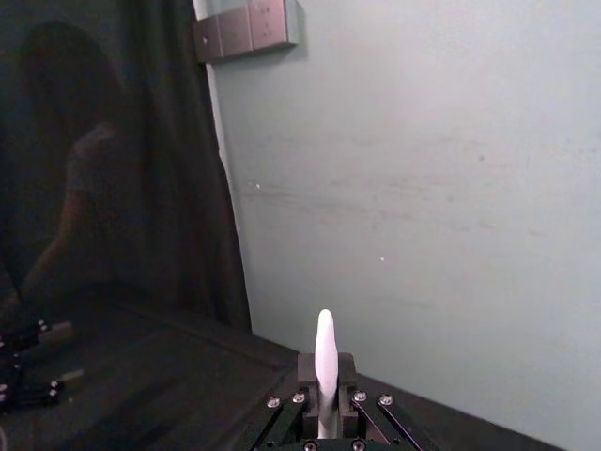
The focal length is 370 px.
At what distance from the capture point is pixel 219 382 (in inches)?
19.81

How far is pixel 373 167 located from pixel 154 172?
19.65 inches

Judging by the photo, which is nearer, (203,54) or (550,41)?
(550,41)

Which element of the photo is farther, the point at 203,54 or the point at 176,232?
the point at 176,232

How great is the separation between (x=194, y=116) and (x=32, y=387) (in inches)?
25.28

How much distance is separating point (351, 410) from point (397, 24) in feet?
2.097

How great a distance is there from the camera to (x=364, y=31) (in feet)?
2.114

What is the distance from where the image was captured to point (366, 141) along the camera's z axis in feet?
2.309

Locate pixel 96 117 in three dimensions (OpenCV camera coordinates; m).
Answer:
(-0.427, -0.227, 0.769)

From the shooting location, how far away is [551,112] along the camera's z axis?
0.528 m

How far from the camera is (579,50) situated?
0.492m

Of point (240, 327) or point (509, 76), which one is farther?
point (240, 327)

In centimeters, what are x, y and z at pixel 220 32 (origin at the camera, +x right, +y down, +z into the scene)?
(-16.8, -40.7, 77.2)

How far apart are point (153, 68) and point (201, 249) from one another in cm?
43.5

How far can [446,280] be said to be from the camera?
0.696m

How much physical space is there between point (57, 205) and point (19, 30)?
0.326 meters

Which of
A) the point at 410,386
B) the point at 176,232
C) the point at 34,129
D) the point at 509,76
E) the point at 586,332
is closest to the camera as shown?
the point at 509,76

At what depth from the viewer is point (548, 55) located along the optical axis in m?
0.511

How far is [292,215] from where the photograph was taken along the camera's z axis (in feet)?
2.824

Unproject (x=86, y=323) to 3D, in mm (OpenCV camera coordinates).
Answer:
(-395, 181, 680)

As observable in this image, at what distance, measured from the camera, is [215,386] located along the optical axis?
496 mm

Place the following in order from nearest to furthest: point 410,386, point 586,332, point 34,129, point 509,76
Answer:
point 509,76, point 586,332, point 34,129, point 410,386

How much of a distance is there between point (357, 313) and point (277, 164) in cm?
38.3
